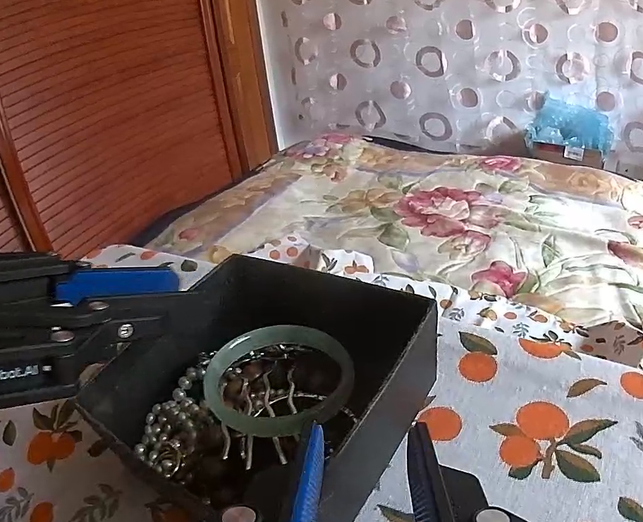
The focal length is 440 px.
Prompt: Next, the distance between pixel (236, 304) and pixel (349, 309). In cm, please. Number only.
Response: 7.6

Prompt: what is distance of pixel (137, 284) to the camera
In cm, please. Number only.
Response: 19.1

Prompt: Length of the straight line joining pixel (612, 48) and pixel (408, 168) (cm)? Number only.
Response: 111.9

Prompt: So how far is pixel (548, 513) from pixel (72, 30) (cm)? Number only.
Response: 114.0

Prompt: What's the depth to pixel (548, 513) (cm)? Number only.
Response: 14.1

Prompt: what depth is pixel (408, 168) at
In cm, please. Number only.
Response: 125.8

